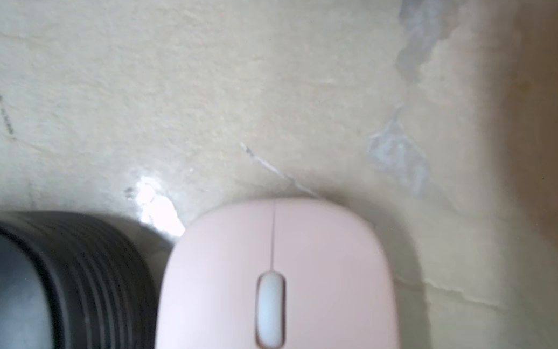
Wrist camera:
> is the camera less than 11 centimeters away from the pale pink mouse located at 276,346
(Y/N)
Y.
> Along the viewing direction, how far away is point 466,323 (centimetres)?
9.4 centimeters from the camera.
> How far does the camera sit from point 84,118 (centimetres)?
It's about 11.1 centimeters away.
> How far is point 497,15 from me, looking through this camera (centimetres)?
The depth is 10.1 centimeters.
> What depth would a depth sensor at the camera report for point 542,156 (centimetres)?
Estimated at 9.6 centimeters.
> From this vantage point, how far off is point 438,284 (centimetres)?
The camera is 9.6 centimeters from point 438,284.
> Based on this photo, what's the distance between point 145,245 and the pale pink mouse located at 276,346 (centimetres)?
~5.2 centimeters
